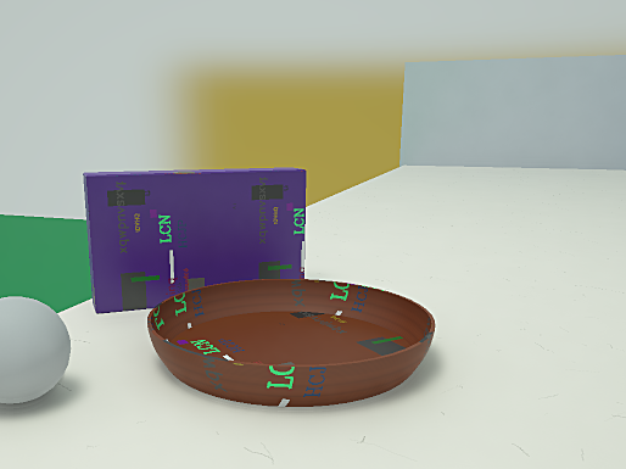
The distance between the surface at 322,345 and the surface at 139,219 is 135 mm.
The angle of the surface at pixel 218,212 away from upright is 0 degrees.
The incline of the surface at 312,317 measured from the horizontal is 1 degree.
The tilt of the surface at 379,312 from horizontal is 66 degrees.
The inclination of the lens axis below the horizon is 10 degrees.
